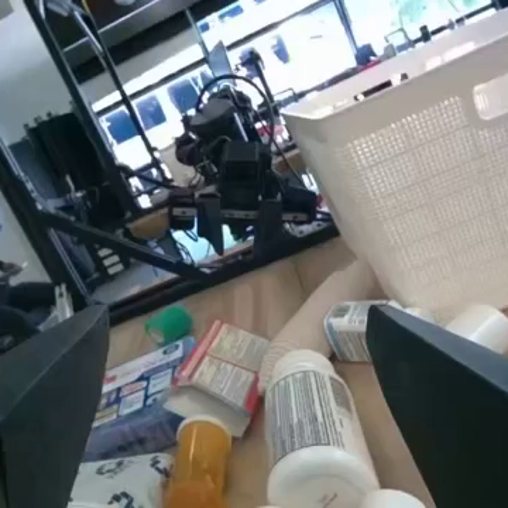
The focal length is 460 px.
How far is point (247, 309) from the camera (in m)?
0.63
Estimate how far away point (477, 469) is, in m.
0.07
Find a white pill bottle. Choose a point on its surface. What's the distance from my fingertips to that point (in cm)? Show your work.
Where the fingertips would meet: at (250, 332), depth ~ 10.9 cm
White pill bottle: at (323, 477), depth ~ 24.2 cm
Forward = object depth - fingertip depth = 24.2 - 10.9 = 13.3 cm
Right of the fingertips ~ 5.2 cm
Down from the fingertips ~ 10.0 cm
Distance = sqrt(forward**2 + right**2 + down**2) = sqrt(13.3**2 + 5.2**2 + 10.0**2) = 17.4 cm
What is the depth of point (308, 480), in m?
0.24
